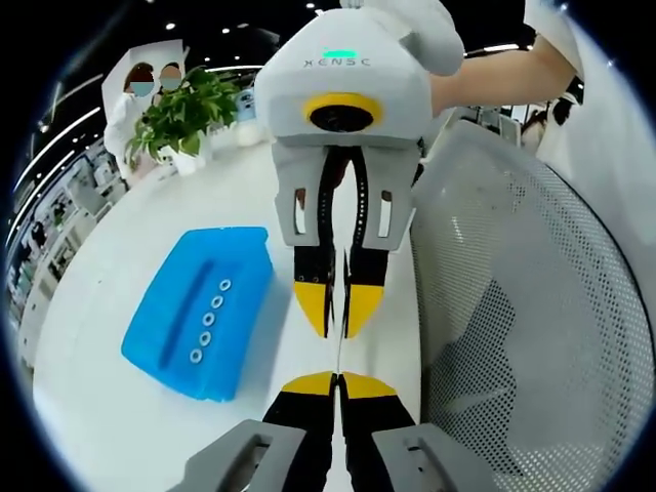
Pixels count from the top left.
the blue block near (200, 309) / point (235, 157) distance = 54cm
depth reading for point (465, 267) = 20cm
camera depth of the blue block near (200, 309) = 20cm
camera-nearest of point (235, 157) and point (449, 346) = point (449, 346)
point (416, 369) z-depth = 16cm
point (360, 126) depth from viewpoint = 7cm
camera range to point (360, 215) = 12cm
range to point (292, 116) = 6cm
